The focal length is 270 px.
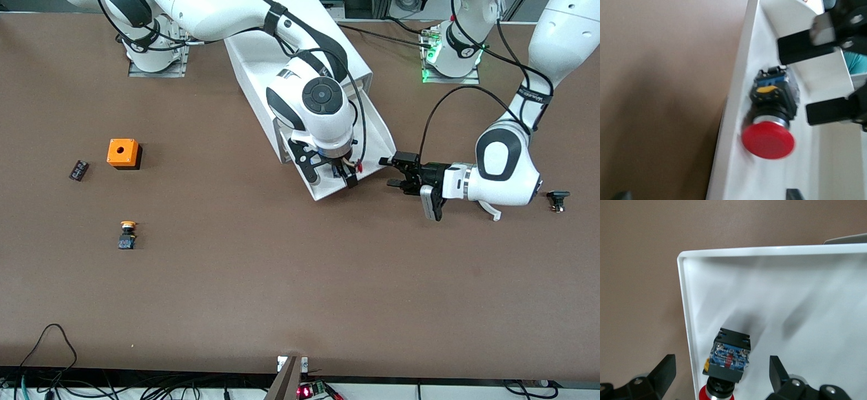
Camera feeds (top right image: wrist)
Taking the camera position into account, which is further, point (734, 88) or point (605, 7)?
point (605, 7)

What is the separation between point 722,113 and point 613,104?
213 mm

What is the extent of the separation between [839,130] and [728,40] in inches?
9.92

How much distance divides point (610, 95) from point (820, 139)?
279mm

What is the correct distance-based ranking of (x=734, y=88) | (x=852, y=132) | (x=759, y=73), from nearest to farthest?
(x=734, y=88) → (x=759, y=73) → (x=852, y=132)

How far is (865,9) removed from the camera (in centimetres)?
16.4

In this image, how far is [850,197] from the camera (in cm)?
32.3

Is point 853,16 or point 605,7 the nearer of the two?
point 853,16

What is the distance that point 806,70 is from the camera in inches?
14.09

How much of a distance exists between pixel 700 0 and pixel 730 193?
33.0cm

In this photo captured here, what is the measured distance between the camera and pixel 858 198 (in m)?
0.315

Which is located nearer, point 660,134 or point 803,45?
point 803,45

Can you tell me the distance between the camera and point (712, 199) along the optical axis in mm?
172

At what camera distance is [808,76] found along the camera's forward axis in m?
0.366

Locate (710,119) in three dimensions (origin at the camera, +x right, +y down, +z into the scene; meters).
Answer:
(-0.037, 0.031, 0.427)

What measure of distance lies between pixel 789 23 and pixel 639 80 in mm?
180

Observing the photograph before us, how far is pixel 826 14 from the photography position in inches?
7.79

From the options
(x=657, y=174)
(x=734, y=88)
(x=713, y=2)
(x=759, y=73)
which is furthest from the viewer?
(x=713, y=2)

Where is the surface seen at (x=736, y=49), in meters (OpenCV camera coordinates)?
(0.004, -0.098, 0.520)

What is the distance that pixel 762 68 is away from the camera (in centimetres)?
25.1

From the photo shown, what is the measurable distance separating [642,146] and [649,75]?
0.085 m

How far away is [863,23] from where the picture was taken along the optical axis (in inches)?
7.11

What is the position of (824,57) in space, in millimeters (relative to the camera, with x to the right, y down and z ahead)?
(114, -54, 338)
